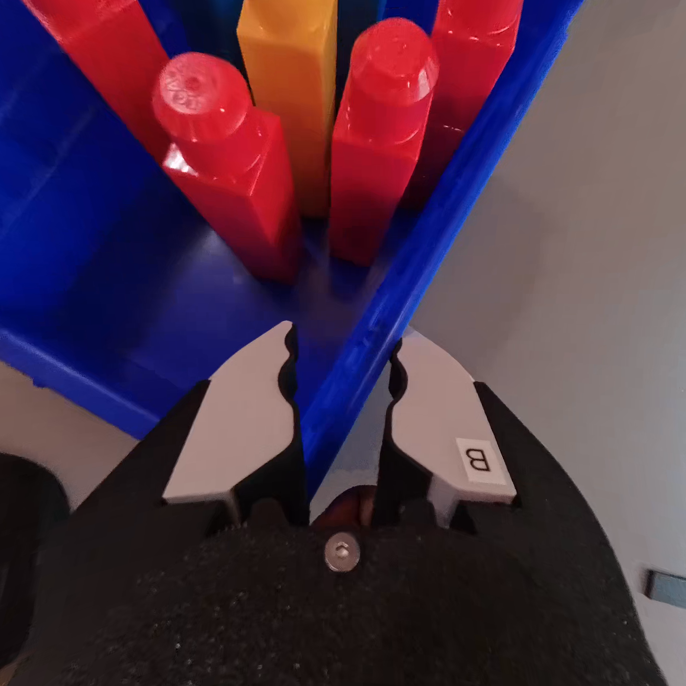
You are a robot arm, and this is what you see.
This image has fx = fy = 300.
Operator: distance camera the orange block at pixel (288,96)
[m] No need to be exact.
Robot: ~0.12 metres
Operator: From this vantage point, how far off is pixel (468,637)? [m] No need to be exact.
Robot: ~0.04 metres
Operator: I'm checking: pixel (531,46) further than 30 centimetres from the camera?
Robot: no
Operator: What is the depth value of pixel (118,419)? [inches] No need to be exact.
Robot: ~6 inches
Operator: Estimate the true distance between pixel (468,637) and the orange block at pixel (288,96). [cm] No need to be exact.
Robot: ~17 centimetres
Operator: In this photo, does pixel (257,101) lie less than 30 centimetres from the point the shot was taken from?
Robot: yes
